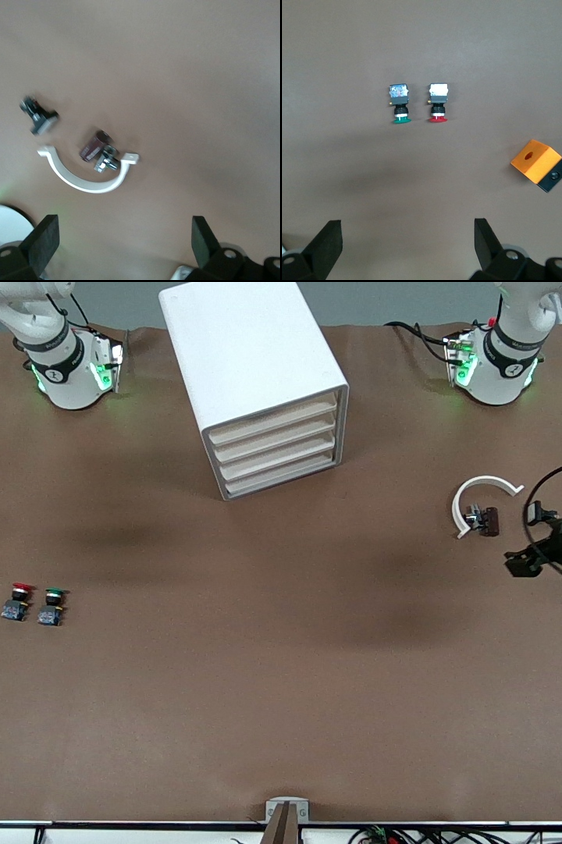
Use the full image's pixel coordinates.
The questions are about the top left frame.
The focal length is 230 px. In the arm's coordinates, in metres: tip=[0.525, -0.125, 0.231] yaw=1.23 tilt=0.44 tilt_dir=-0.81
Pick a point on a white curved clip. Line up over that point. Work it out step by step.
White curved clip: pixel (88, 187)
Going straight down, the gripper lands at: (163, 113)
Offset right in the picture ≈ -0.149 m
Offset up in the picture ≈ -0.167 m
Picture right, in the arm's axes = (cos(yaw), sin(yaw)) = (cos(1.23), sin(1.23)) = (0.334, 0.942)
Picture up, in the arm's axes = (-sin(yaw), cos(yaw)) = (-0.942, 0.334)
Move = offset right · picture right + offset up · picture up = -0.149 · (0.334, 0.942) + (-0.167) · (-0.942, 0.334) = (0.108, -0.196) m
New position = tip + move = (0.525, -0.125) + (0.108, -0.196) = (0.633, -0.321) m
Length of the move = √(0.108² + (-0.196)²) = 0.224 m
Lined up to begin with (within 0.02 m)? 0.224 ≥ 0.02, so no
